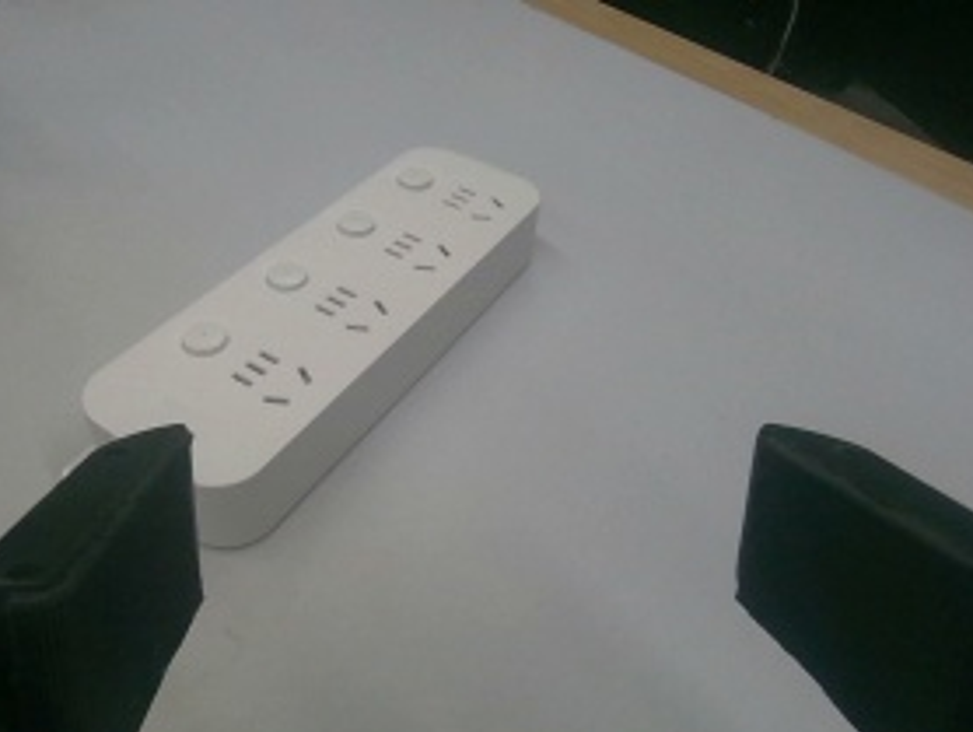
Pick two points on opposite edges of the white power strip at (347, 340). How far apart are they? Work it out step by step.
Actual span: about 7.3 cm
Opposite edges: (268, 253), (398, 395)
Apparent span = sqrt((398 - 268)^2 + (395 - 253)^2) = 193 px
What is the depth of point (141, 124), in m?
0.408
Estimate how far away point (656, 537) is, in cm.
24.5
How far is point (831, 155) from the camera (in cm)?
41.8
